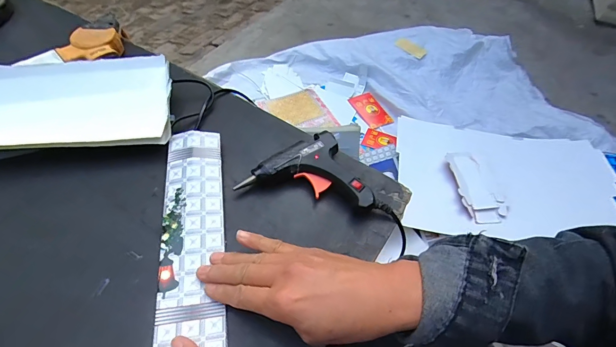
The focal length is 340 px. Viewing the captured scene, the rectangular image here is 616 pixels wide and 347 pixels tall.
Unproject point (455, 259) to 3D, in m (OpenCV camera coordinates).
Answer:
(0.119, 0.070, 0.276)

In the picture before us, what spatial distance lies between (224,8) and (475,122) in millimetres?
1192

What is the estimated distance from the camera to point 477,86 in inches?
49.94

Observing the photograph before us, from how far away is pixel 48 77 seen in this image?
418 mm

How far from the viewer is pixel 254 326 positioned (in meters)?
0.294

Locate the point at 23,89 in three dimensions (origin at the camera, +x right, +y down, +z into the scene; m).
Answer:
(-0.343, -0.102, 0.413)

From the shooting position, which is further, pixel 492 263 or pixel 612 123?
pixel 612 123

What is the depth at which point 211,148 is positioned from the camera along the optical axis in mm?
384

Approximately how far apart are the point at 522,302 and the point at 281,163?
0.245 metres

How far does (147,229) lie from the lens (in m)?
0.337

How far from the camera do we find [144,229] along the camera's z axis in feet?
1.106

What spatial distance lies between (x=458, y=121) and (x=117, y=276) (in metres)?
1.127

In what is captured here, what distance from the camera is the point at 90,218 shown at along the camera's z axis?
13.50 inches

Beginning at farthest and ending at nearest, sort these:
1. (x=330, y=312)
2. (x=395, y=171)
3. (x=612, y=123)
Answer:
(x=612, y=123) > (x=395, y=171) > (x=330, y=312)

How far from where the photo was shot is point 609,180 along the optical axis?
2.781ft

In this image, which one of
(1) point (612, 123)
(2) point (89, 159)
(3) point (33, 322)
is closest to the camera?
(3) point (33, 322)

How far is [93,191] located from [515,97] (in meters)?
1.351

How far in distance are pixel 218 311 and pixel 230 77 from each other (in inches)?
39.85

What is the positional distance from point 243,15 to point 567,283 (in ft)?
5.122

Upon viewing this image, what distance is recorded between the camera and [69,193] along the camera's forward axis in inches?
13.84

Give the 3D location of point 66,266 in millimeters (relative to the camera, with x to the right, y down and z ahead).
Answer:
(-222, 86, 316)

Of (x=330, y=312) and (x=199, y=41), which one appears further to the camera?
(x=199, y=41)

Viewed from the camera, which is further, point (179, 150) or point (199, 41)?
point (199, 41)
